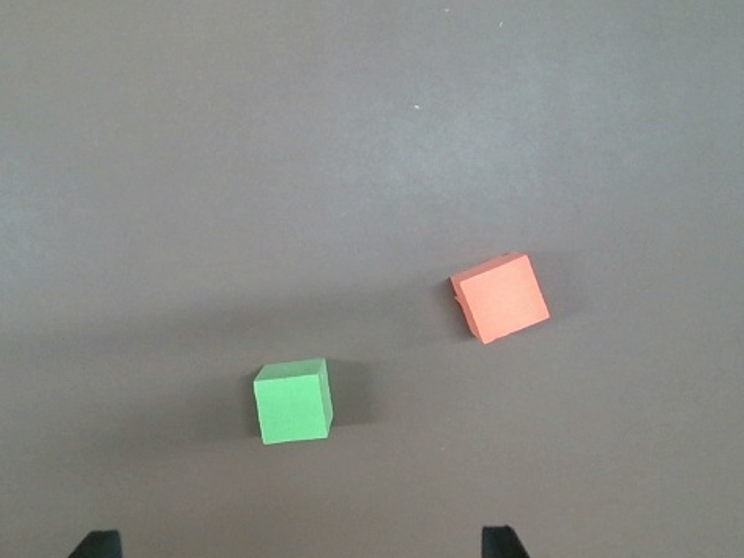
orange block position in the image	column 500, row 297
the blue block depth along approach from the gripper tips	Not in frame
